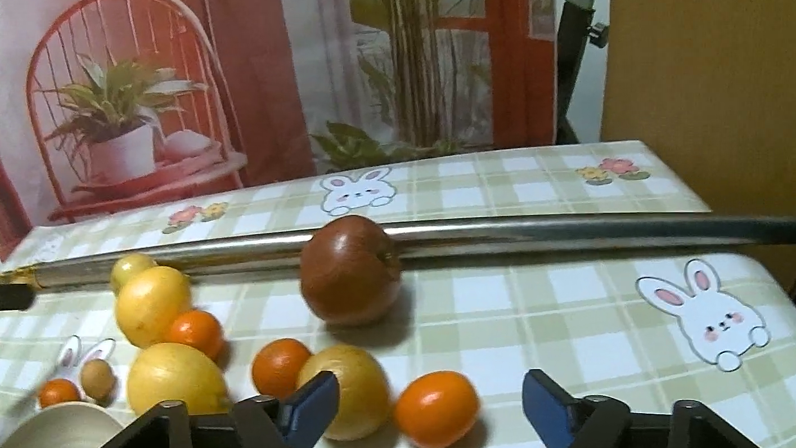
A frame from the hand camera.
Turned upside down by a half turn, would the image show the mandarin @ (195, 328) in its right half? yes
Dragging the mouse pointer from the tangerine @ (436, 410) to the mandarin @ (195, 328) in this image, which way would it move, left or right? left
